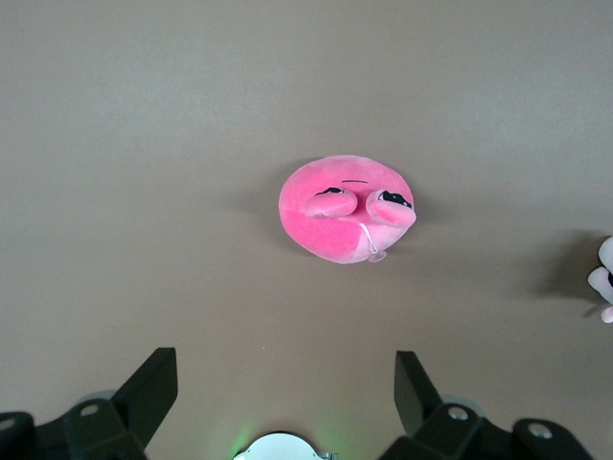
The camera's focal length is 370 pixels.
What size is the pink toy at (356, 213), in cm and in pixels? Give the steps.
Real size ≈ 17.9 cm
Opposite edges: (289, 179), (402, 236)
Apparent size = √((402 − 289)² + (236 − 179)²) = 127 px
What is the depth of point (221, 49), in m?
0.56
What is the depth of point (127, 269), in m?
0.64
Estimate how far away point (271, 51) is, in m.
0.56
